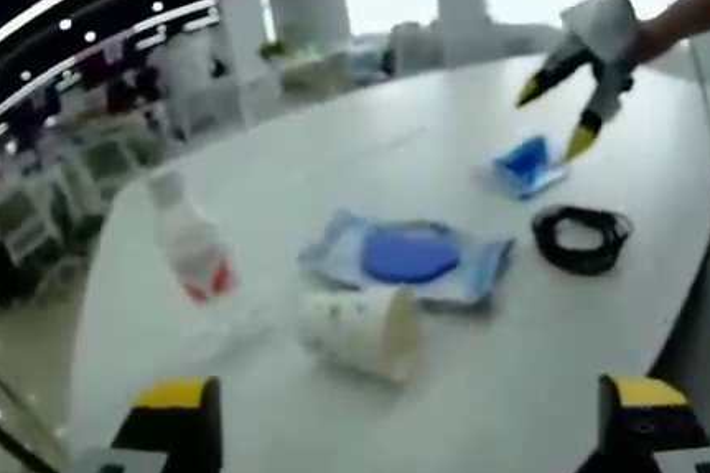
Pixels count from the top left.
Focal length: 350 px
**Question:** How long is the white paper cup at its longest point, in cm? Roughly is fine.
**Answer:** ~10 centimetres.

